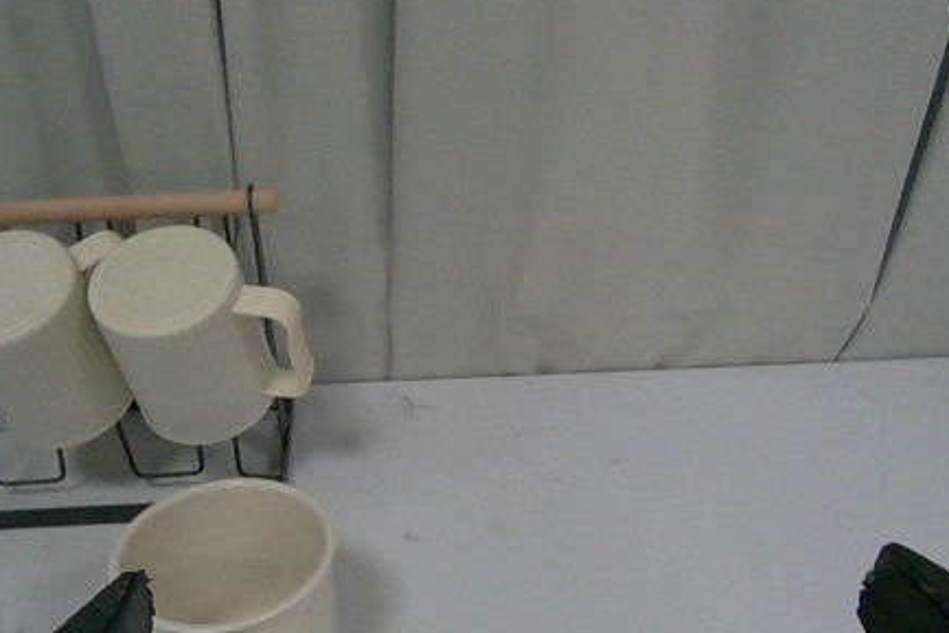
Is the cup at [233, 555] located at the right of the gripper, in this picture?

No.

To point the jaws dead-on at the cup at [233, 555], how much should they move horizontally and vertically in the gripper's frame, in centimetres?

9.3 cm to the left / 22.1 cm down.

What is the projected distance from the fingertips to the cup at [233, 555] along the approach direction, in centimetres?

Roughly 25.5 cm.

